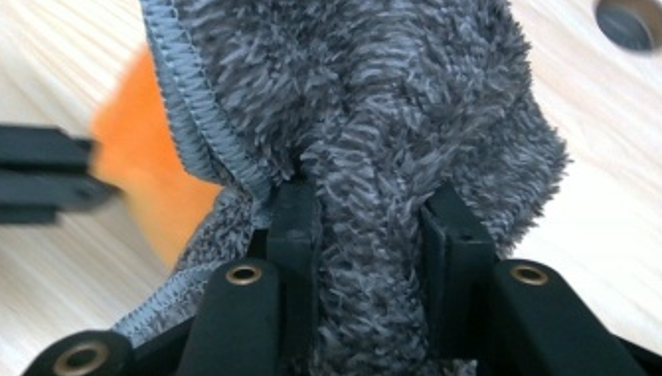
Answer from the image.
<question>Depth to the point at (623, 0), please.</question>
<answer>26.8 centimeters</answer>
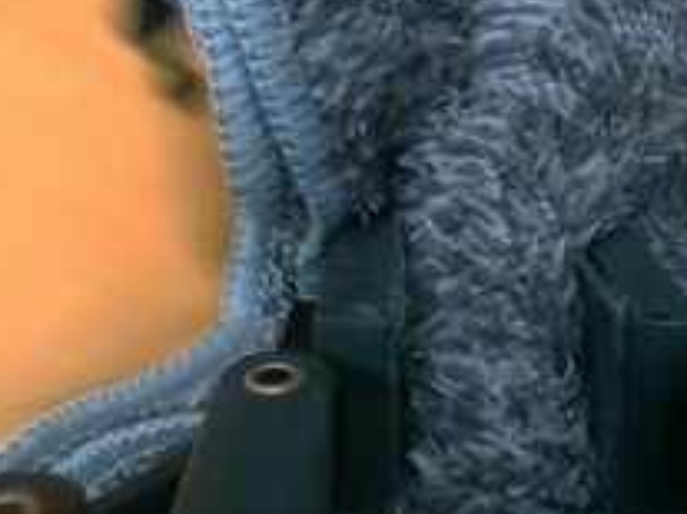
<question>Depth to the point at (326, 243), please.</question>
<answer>9.3 centimeters</answer>
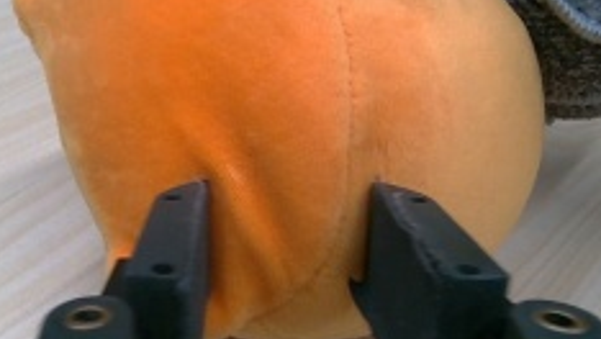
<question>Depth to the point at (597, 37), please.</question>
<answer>15.5 centimeters</answer>
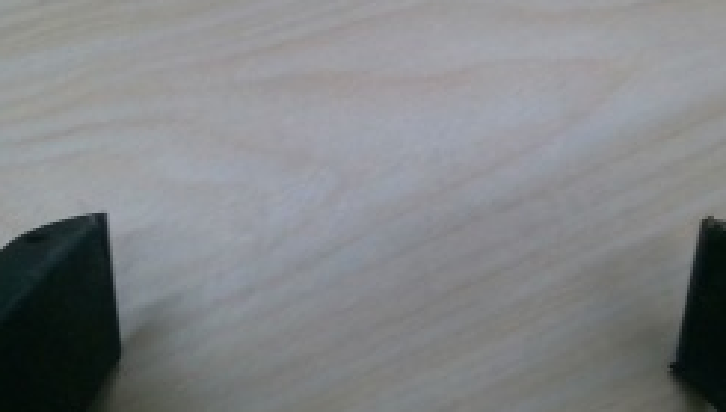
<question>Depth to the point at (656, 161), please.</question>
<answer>11.7 centimeters</answer>
